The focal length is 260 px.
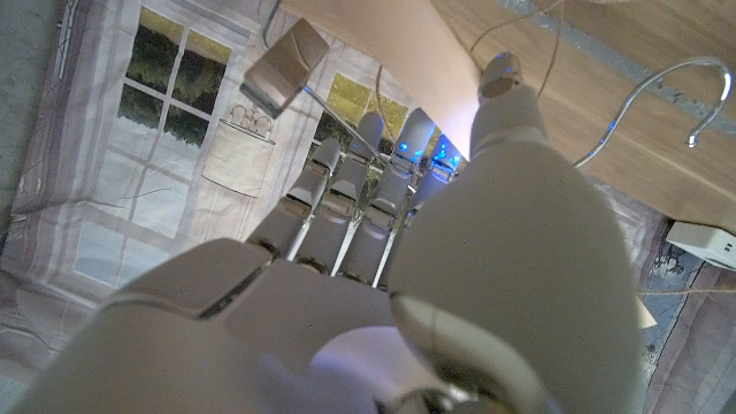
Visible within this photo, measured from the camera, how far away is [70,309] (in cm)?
52.9

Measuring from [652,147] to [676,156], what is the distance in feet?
0.104

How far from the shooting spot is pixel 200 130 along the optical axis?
19.39 inches

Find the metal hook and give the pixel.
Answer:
(727, 84)

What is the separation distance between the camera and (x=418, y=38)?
10.8 cm

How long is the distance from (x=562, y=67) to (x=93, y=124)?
77.3 centimetres

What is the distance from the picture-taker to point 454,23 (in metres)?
0.301

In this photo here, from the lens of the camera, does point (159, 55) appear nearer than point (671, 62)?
No

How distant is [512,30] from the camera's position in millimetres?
274

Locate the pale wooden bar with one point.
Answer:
(391,28)

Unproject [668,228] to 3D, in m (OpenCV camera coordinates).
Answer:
(0.672, 0.025, 0.580)

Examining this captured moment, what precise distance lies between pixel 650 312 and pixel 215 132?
3.374ft

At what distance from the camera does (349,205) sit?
0.425 ft

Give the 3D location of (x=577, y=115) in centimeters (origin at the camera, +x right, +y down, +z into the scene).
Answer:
(29.2, -13.2, 36.3)

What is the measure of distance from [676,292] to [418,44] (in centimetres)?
88.3

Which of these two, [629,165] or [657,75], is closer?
[657,75]

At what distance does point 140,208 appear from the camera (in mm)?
506

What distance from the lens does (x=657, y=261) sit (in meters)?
0.588

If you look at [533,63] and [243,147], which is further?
[243,147]
